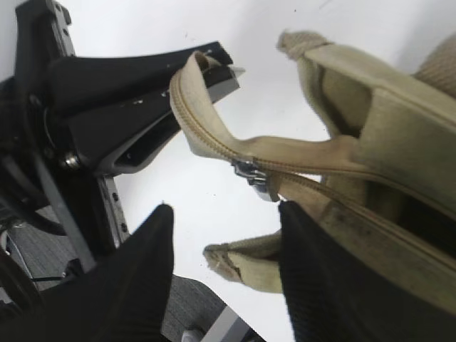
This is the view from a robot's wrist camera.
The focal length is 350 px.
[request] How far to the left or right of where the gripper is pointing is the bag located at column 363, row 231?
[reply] Right: 47 mm
